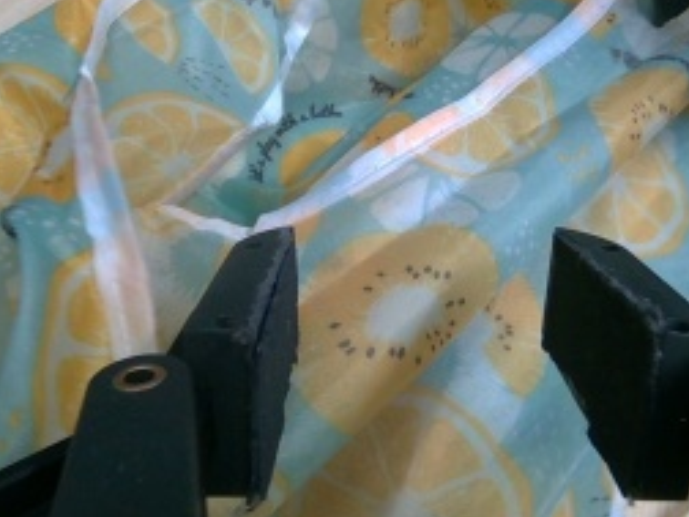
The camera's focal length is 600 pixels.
The point at (x=45, y=28) and the point at (x=512, y=242) differ in depth, and the closer of them is the point at (x=512, y=242).
The point at (x=288, y=34) lies at roughly 20.1 centimeters from the camera.
The camera depth at the point at (x=293, y=471) is 11.3 centimeters.
Of the point at (x=591, y=209) and the point at (x=220, y=280), the lower depth value goes to the point at (x=220, y=280).
The real-world distance between the point at (x=293, y=471) and the point at (x=45, y=28) is approximately 14.5 centimeters.
Between the point at (x=288, y=34) and the point at (x=512, y=242), the distance is 11.3 centimeters.
The Euclidean distance from the point at (x=591, y=209) to the point at (x=285, y=36) measures 11.5 centimeters.
The point at (x=285, y=36) lies at roughly 20.0 centimeters from the camera.
